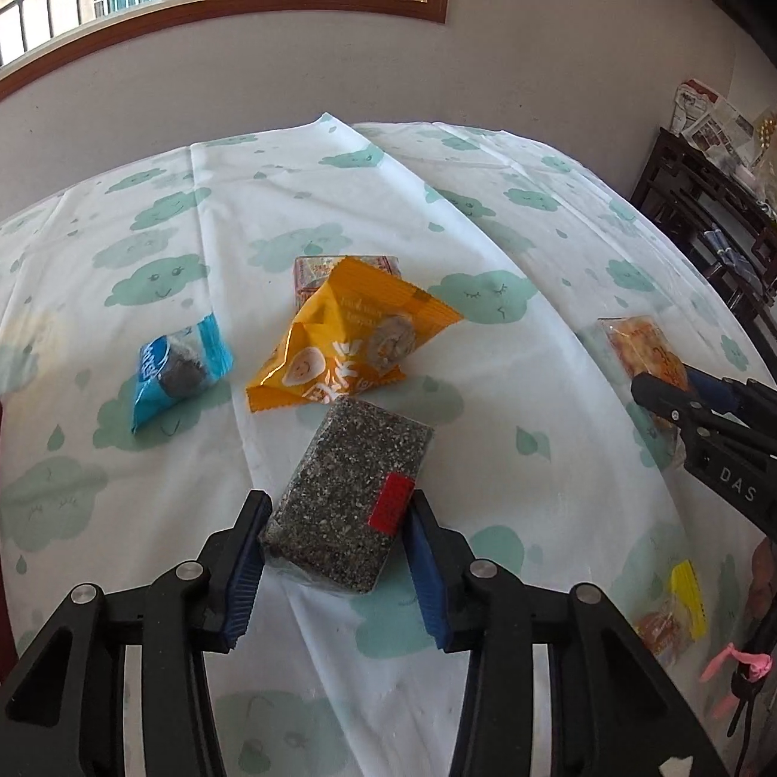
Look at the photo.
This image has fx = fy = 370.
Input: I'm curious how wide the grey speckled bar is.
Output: approx. 3cm
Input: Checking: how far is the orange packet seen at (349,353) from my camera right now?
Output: approx. 13cm
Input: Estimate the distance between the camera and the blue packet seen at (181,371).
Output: approx. 14cm
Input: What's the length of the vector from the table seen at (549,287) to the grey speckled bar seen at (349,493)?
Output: approx. 20cm
